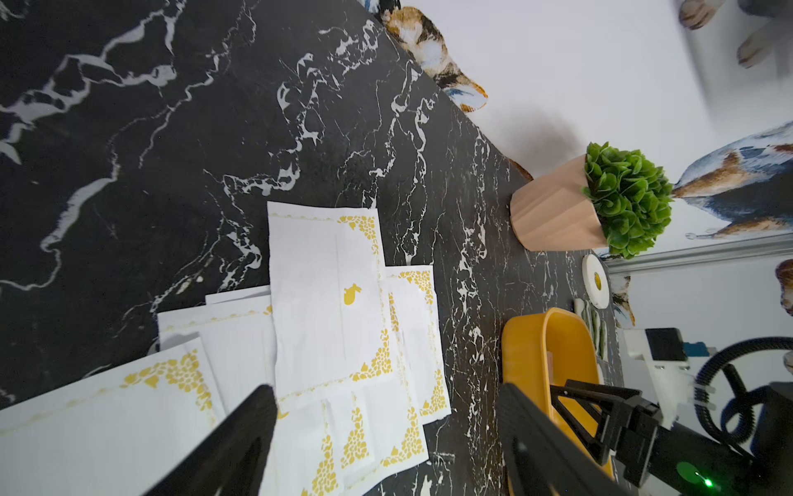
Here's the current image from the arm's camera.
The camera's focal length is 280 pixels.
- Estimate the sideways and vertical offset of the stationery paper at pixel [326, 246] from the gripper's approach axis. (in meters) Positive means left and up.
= +0.052, -0.021
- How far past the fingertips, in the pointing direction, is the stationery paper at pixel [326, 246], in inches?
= 5.7
